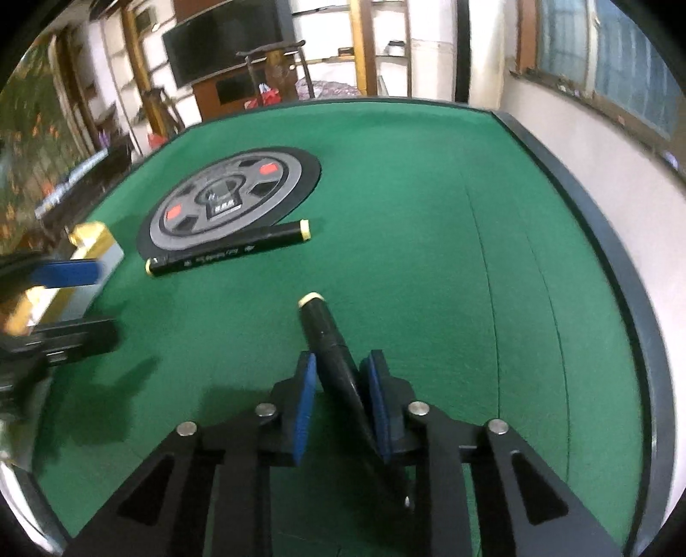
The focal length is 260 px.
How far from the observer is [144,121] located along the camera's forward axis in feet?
5.908

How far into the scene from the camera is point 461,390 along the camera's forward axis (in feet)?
0.380

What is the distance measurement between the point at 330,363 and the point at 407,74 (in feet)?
6.882

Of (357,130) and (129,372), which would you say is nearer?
(129,372)

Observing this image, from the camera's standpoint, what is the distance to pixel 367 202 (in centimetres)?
21.9

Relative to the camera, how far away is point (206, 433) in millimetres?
65

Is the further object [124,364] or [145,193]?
[145,193]

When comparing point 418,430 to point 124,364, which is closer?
point 418,430

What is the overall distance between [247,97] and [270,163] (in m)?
2.233

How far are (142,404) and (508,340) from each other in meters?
0.229

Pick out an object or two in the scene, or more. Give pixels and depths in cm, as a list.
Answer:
- grey weight plate (227, 201): 24.7 cm
- green table (428, 193): 22.2 cm

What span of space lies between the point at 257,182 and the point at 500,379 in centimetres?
28.5

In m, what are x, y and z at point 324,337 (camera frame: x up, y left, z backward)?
(-0.024, 0.009, -0.130)

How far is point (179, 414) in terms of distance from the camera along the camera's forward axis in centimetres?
11.9

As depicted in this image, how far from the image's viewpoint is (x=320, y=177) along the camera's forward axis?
258 millimetres

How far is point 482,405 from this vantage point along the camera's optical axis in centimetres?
10.9

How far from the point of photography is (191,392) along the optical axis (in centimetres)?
12.7

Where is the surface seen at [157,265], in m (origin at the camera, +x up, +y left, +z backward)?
(0.019, 0.157, -0.185)
